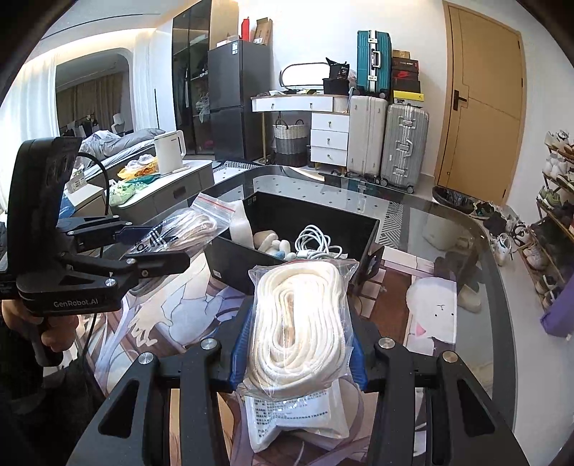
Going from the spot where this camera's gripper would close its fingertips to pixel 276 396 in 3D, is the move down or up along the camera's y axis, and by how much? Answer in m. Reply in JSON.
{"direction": "down", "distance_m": 0.028}

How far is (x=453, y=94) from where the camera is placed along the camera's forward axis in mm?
1309

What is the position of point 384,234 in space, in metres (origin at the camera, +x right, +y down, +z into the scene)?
(0.154, -0.024, 0.369)

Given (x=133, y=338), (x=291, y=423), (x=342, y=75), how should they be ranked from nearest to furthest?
(x=291, y=423) < (x=133, y=338) < (x=342, y=75)

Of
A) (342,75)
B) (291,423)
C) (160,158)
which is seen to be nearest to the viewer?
(291,423)

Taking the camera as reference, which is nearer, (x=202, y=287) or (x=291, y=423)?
(x=291, y=423)

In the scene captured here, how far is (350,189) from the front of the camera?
0.53 metres

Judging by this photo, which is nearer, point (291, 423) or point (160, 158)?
point (291, 423)

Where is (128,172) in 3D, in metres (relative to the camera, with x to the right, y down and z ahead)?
(-1.007, -0.451, 0.964)

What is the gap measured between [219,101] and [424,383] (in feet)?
8.69

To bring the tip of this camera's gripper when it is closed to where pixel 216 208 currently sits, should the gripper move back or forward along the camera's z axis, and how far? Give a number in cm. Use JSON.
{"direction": "forward", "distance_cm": 5.8}

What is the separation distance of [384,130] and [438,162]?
79.3cm

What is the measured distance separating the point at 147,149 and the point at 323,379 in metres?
2.05

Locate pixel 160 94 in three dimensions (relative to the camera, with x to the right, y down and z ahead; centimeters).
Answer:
(-201.8, -225.0, 215.0)

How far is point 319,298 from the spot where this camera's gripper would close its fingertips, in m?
0.02

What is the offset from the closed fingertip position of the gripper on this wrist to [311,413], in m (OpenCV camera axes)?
(0.009, 0.089, 0.003)

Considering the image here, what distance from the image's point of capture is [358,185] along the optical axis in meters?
0.55

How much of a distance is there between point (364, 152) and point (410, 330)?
5.863 ft

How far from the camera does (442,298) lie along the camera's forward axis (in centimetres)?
24.2

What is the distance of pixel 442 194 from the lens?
1018mm

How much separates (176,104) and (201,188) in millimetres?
2291

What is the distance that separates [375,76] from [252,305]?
1.94m

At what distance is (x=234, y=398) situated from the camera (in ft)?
0.50

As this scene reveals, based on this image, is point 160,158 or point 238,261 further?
point 160,158

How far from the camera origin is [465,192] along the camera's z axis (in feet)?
5.89

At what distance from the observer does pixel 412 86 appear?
4.102 ft

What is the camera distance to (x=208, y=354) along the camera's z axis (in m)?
0.07
